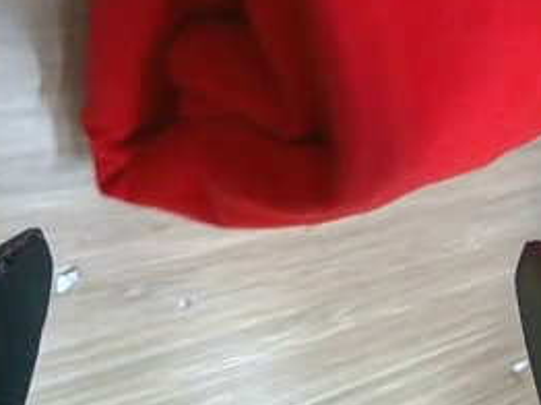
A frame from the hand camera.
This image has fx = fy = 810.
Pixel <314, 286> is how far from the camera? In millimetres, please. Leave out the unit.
298
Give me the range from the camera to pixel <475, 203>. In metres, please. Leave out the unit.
0.341
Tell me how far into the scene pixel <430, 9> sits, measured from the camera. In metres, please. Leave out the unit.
0.184
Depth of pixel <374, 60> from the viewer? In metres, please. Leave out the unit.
0.178
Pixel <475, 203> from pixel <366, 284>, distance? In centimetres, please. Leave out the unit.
6.3
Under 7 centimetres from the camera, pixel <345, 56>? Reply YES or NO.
NO
